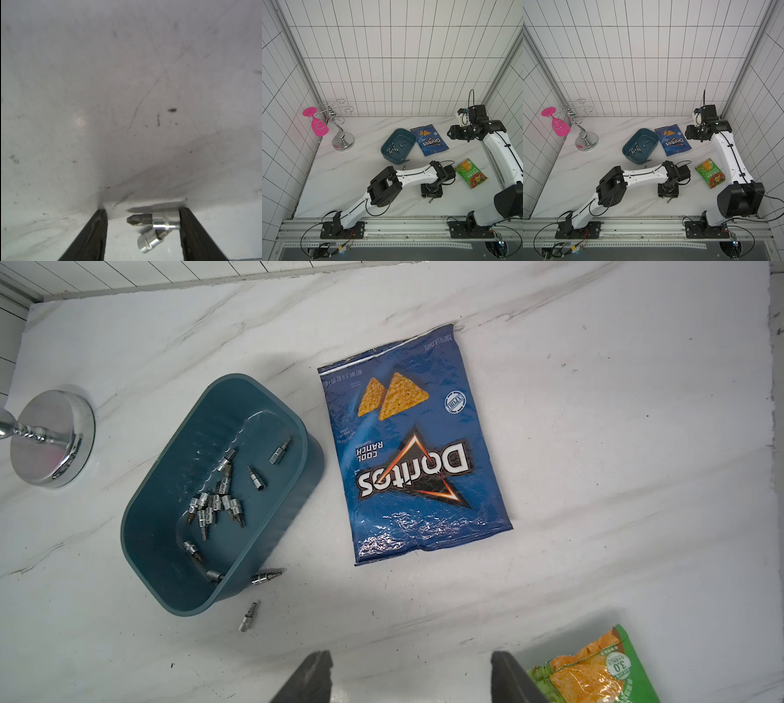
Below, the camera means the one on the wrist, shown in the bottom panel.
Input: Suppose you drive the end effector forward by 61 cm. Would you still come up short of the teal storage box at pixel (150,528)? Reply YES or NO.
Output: NO.
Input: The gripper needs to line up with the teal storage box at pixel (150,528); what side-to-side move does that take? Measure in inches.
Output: Left 13.0 in.
